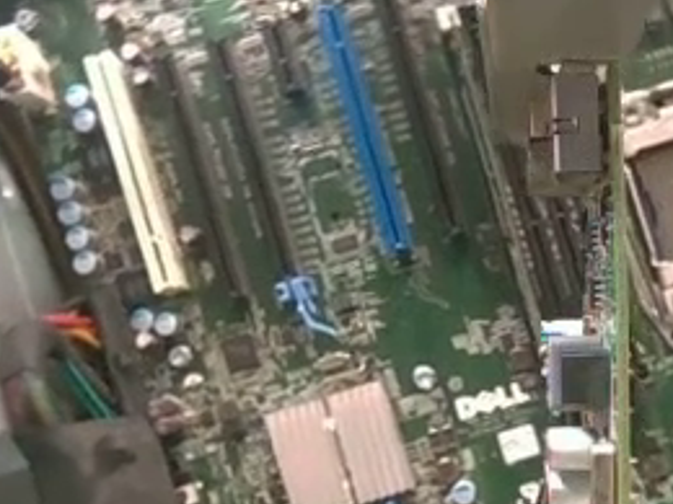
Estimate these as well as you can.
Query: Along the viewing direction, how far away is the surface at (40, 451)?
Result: about 27.7 cm
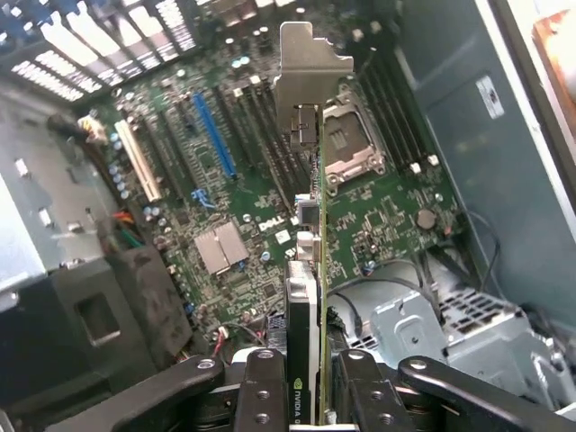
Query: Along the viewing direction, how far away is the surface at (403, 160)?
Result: about 37.0 cm
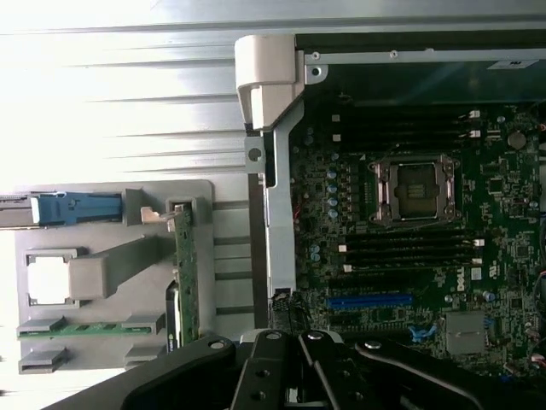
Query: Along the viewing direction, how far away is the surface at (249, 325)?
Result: about 38.1 cm
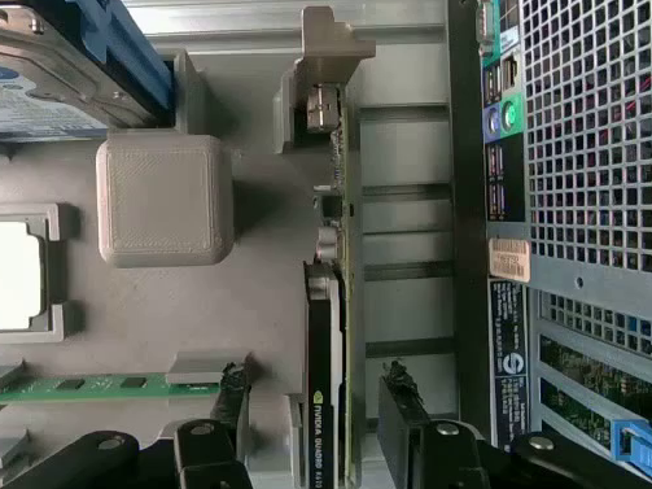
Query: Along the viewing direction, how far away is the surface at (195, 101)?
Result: about 22.2 cm
